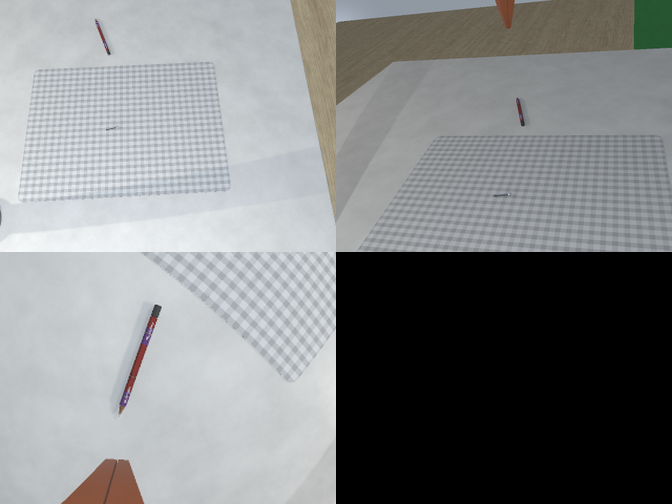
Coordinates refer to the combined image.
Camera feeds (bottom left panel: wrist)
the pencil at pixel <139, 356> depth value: 26 centimeters
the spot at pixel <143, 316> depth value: 26 centimeters
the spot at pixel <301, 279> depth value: 26 centimeters
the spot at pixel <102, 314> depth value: 25 centimeters
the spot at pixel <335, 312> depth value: 27 centimeters
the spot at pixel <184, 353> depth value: 27 centimeters
